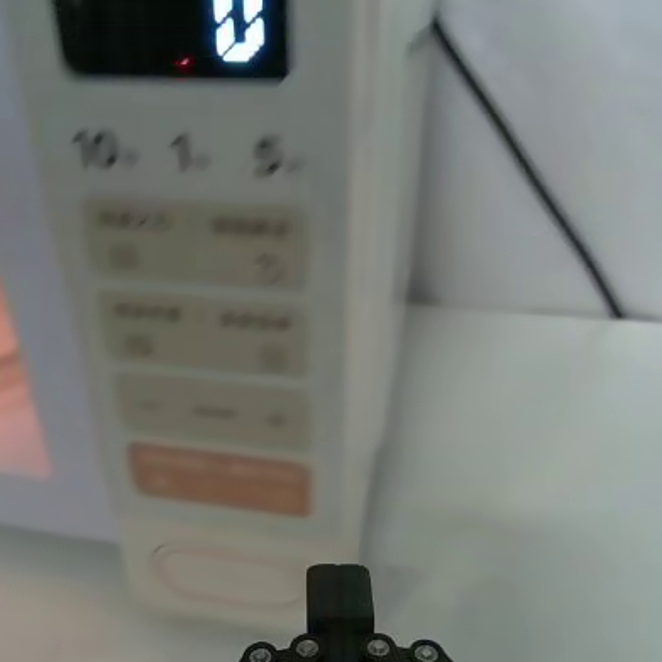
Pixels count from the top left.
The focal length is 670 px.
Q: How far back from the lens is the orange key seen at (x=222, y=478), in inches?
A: 8.2
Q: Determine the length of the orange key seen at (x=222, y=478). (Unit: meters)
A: 0.059
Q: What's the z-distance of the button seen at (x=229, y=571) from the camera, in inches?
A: 9.1
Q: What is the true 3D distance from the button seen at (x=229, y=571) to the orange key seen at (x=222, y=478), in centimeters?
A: 4.3
